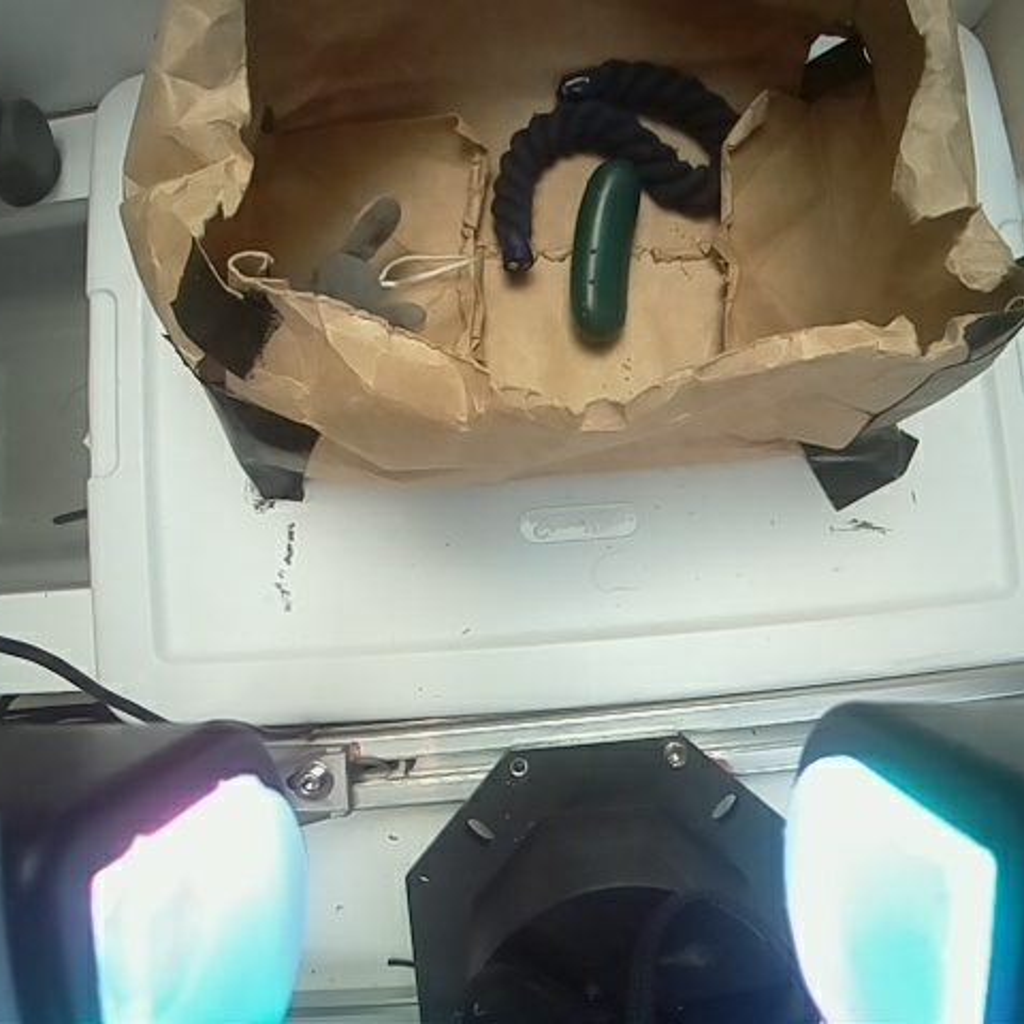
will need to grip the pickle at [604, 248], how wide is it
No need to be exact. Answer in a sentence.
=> The pickle at [604, 248] measures 2 centimeters across.
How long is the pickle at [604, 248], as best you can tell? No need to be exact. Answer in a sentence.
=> Lengthwise, the pickle at [604, 248] comes in at around 7 centimeters.
